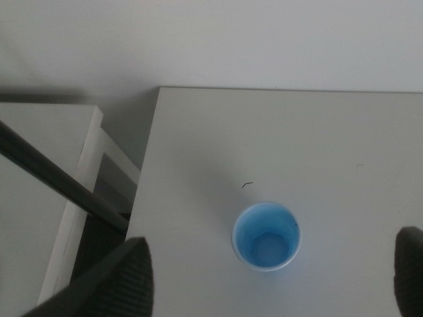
> Whether the dark bar at (43, 172) is to the gripper's right. Answer yes or no.
no
> whats the distance gripper tips -> the cup at (266, 237)
I need it in centimetres.
37.2
> What's the z-distance of the dark bar at (43, 172) from the camera in centimetres?
34.3
